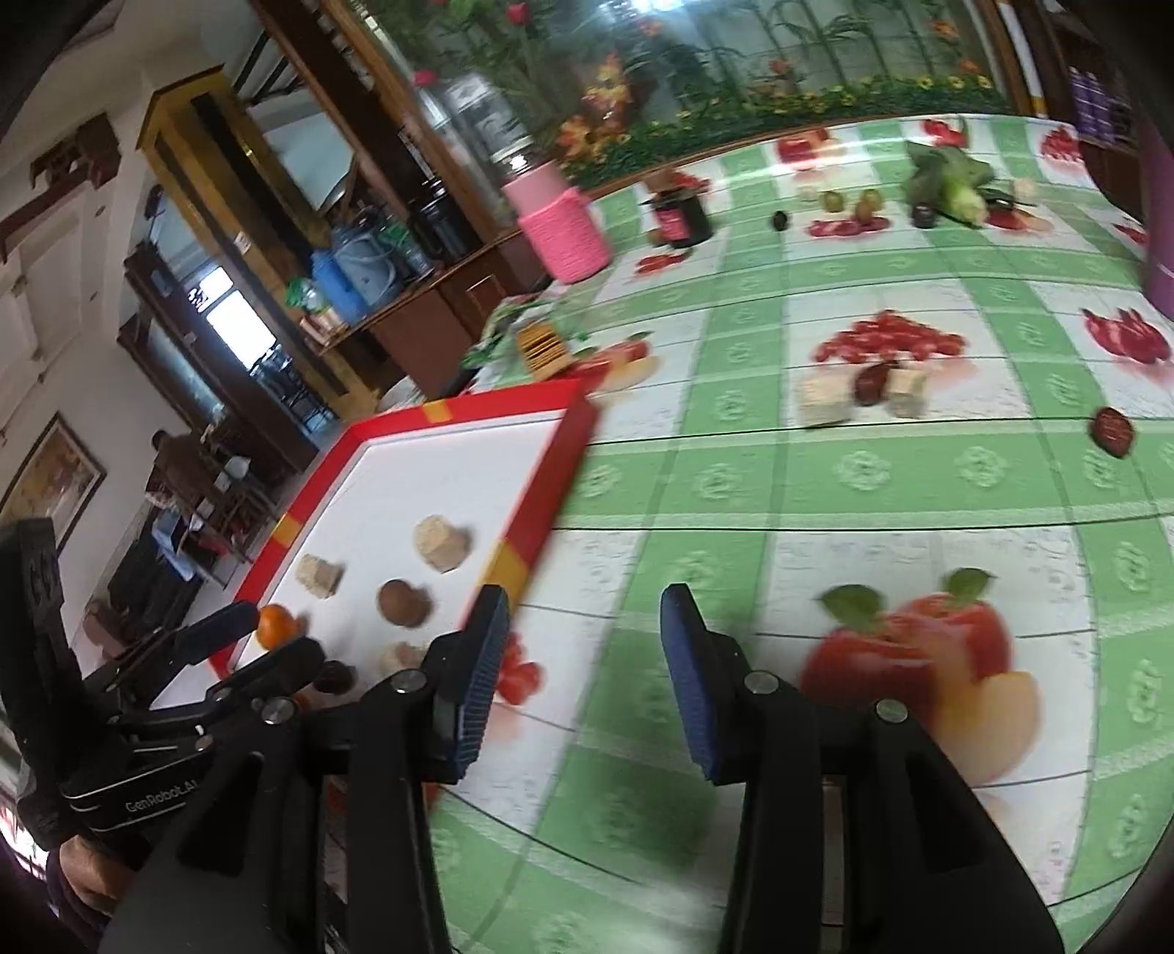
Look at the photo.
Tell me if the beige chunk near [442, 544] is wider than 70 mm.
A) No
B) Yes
A)
